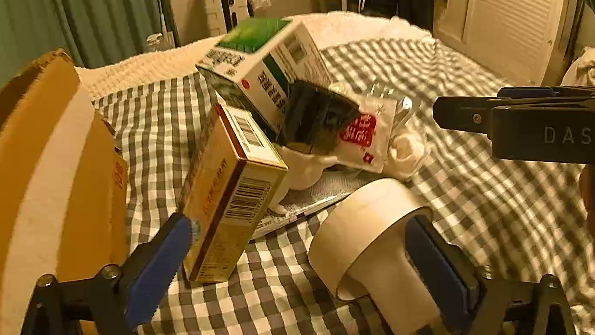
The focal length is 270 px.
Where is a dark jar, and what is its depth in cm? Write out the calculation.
Location: (316, 117)
Endpoints: (309, 153), (327, 87)
Apparent size = √((327 - 309)² + (153 - 87)²) = 68 px
Physical size ≈ 4.7 cm
Depth = focal length × physical size / apparent size = 270 × 4.7 / 68 = 18.7 cm
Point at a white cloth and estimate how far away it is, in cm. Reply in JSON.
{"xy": [407, 148], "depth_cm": 20.6}
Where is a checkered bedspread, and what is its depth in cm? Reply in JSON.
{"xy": [264, 321], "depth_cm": 14.1}
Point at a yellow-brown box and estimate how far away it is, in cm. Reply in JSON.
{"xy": [230, 191], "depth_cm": 12.9}
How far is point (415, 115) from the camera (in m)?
0.285
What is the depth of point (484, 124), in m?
0.110
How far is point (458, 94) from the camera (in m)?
0.275
